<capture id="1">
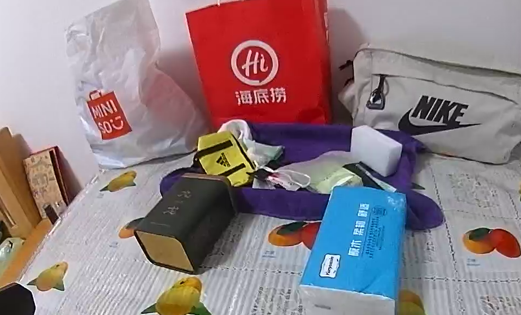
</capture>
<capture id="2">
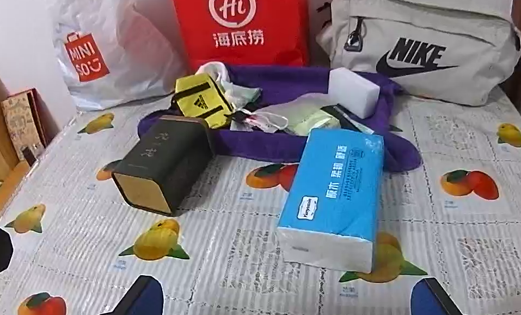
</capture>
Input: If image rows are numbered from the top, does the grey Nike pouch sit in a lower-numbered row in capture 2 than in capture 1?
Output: yes
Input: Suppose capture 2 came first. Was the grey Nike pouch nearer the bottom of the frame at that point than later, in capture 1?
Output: no
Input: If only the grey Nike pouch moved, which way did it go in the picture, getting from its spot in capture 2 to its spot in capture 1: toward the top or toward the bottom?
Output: toward the bottom
